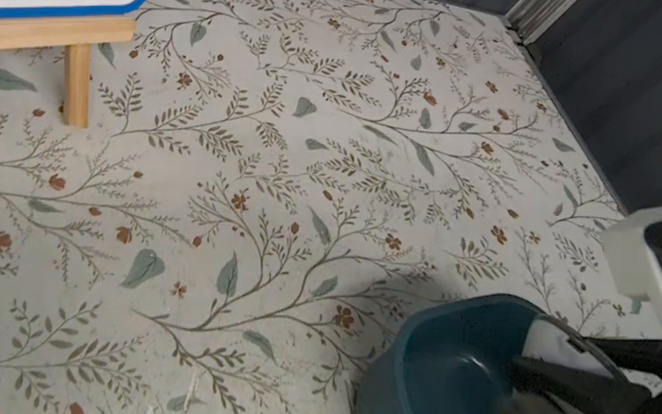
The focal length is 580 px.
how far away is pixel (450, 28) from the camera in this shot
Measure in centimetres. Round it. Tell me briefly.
In this image, the depth of pixel (450, 28) is roughly 75 cm.

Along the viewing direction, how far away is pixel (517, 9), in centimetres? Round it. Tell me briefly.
Looking through the camera, pixel (517, 9) is about 90 cm away.

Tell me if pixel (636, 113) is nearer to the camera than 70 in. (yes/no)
Yes.

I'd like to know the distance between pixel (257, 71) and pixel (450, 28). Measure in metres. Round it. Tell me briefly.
The estimated distance from pixel (450, 28) to pixel (257, 71) is 0.33 m.

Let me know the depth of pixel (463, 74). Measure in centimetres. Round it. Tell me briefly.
Pixel (463, 74) is at a depth of 71 cm.

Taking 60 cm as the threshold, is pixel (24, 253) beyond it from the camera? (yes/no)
No.

